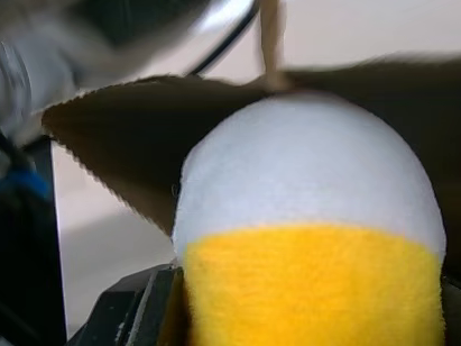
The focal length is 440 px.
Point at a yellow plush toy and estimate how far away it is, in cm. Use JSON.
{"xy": [310, 239], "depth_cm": 6.9}
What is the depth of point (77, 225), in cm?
30.3
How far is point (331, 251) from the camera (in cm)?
6.9
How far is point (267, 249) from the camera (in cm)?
7.0
